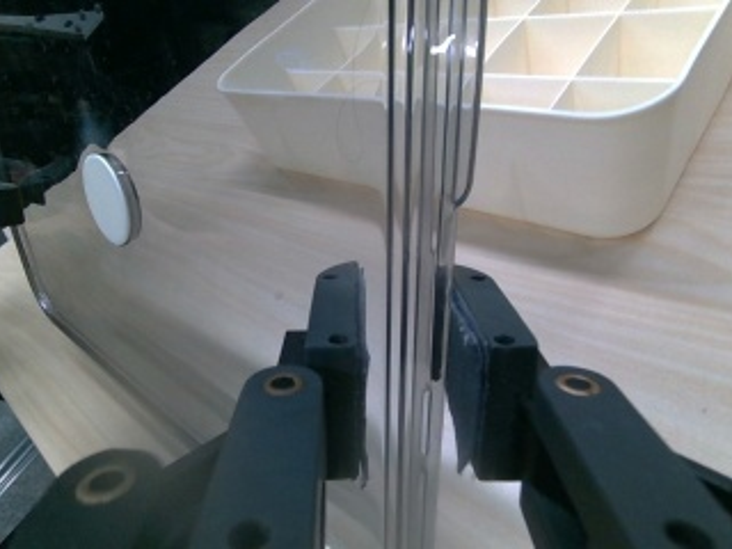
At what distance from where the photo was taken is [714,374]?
0.611ft

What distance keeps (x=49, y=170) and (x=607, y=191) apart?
11.10 inches

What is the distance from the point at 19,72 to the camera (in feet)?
0.82

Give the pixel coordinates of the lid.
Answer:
[216, 264]

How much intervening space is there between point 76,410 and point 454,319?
29.3 centimetres

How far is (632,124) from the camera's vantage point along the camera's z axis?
7.23 inches

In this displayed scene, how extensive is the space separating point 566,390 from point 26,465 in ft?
4.99

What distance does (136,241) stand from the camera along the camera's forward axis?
0.24 m

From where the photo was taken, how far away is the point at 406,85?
0.245 ft

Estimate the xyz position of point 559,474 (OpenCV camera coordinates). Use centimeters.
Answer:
(2.6, 2.7, 6.8)

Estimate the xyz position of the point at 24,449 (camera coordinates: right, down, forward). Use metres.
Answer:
(-0.886, 0.454, 1.255)

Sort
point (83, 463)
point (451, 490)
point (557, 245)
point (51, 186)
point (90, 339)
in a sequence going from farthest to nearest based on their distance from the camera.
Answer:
point (90, 339), point (51, 186), point (557, 245), point (451, 490), point (83, 463)

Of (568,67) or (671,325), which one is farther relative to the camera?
(568,67)

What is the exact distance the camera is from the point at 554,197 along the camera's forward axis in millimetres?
234

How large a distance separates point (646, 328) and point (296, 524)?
0.657ft

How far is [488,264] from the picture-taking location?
0.26 m

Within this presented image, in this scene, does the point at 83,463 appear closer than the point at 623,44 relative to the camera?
Yes

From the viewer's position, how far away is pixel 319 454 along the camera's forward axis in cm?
5.9
